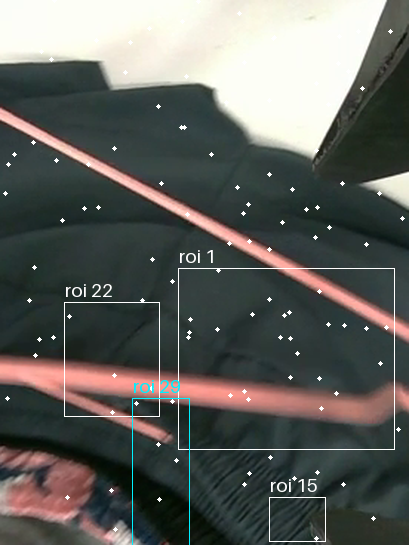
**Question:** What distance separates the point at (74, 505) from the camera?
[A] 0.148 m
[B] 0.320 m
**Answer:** [B]

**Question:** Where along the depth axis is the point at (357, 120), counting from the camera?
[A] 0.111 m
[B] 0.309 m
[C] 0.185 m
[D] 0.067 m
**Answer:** [A]

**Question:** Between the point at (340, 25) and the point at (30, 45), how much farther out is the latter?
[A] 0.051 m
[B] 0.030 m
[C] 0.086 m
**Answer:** [C]

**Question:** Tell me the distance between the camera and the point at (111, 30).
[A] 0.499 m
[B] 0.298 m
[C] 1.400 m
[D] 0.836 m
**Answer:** [A]

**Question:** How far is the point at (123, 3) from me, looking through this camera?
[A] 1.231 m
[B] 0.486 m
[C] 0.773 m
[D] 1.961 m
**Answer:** [B]

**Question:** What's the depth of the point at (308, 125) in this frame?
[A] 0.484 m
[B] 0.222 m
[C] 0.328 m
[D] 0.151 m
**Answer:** [A]

